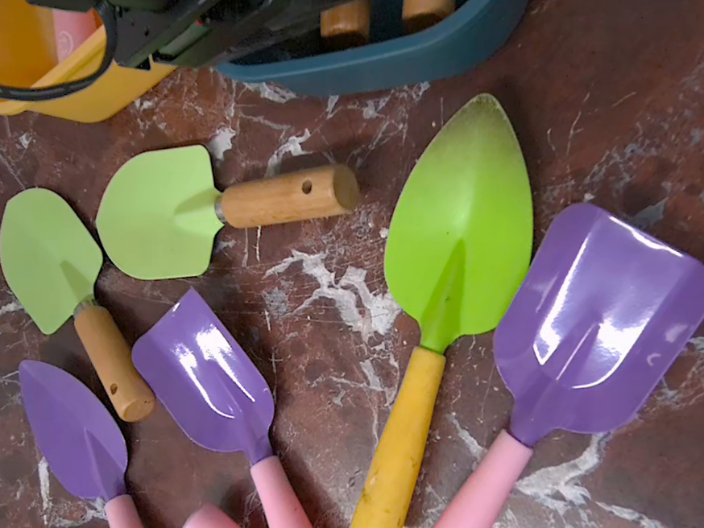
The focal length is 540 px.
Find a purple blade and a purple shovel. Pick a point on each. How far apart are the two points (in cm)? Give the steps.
Purple blade: at (610, 306), depth ≈ 23.0 cm
Purple shovel: at (73, 426), depth ≈ 37.5 cm
Offset in the image plane ≈ 31.7 cm
Depth offset = 37.5 - 23.0 = 14.5 cm
Straight-line distance = √(offset in the image plane² + depth offset²) = √(31.7² + 14.5²) = 34.9 cm
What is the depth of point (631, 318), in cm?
22.7
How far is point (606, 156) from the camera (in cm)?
24.2
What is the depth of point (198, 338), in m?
0.317
